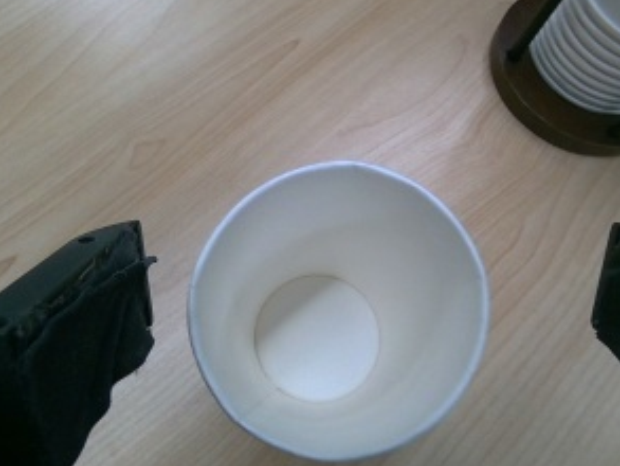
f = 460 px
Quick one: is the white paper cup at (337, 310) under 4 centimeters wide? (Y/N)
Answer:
N
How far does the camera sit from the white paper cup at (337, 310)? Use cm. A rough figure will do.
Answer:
20 centimeters
